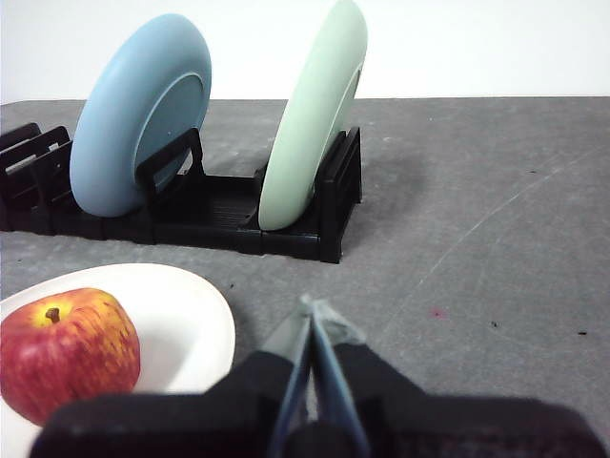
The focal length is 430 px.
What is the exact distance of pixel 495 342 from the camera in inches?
10.93

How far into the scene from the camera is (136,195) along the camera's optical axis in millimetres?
390

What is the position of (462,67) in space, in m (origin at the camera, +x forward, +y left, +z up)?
(0.693, -0.240, 0.257)

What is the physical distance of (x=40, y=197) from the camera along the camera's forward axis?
418mm

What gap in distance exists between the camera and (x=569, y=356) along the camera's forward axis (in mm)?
264

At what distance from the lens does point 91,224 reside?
16.31 inches

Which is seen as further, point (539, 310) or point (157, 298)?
point (157, 298)

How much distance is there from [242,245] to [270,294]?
0.07 m

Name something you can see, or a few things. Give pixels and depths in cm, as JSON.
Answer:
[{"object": "apple", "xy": [67, 348], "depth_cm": 21.4}]

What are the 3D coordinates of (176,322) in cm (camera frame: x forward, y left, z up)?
(31.2, 9.8, -6.9)

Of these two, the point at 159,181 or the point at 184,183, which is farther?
the point at 184,183

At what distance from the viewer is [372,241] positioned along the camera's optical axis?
38.4 cm

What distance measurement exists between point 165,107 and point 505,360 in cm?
32.0

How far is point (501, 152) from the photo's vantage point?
0.52 m

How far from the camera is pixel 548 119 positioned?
59.6cm

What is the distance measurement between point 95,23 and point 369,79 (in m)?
0.52

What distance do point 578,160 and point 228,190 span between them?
392 mm

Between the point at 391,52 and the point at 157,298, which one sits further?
the point at 391,52
